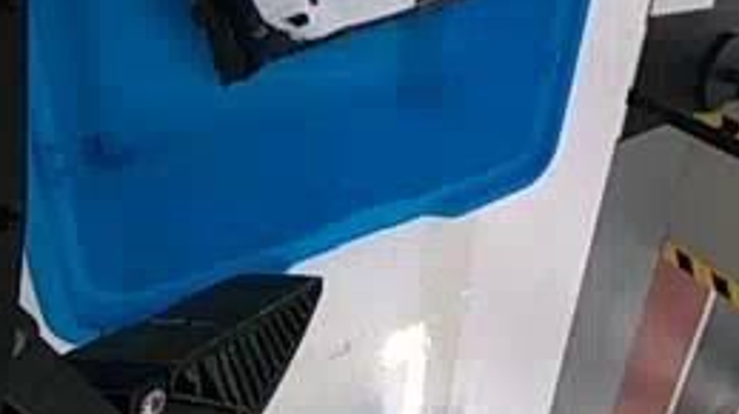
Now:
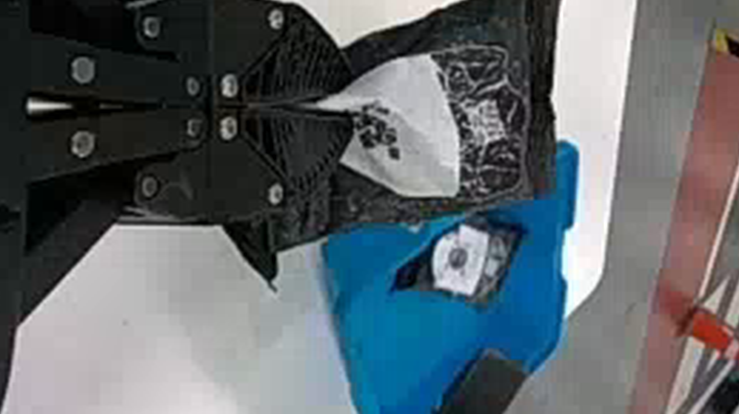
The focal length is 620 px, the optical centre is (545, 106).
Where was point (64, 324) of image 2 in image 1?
out of view
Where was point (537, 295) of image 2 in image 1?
out of view
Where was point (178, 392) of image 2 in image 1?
out of view
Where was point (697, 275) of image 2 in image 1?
out of view
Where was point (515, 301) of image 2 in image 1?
out of view
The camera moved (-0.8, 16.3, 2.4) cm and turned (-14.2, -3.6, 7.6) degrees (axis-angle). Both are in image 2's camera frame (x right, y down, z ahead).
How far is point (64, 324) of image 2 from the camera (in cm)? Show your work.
Match in image 1: out of view, so can't triangulate
Depth ≈ 33.9 cm
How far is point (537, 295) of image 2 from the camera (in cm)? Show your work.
Match in image 1: out of view, so can't triangulate
Depth ≈ 65.4 cm
